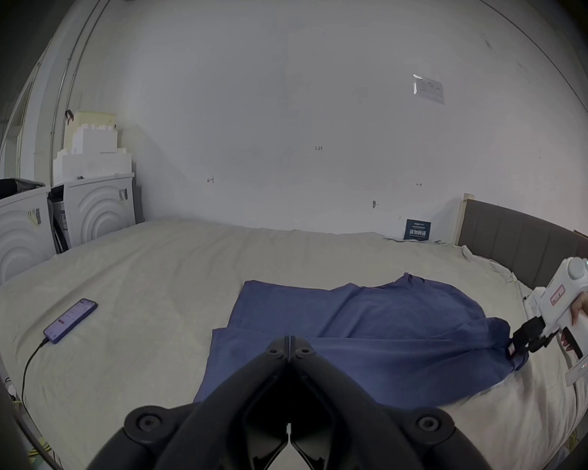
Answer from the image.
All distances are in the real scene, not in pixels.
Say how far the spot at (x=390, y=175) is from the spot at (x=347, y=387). About 119.9 cm
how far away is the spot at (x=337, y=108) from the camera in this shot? About 99.2 cm
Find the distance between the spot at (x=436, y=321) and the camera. About 36.9 cm
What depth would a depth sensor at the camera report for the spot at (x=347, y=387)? About 6.1 cm
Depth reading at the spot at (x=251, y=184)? About 115.7 cm
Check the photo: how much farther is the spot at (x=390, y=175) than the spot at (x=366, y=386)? About 82.0 cm
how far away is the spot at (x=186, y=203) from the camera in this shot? About 123.1 cm
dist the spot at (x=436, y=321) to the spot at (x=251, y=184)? About 109.2 cm
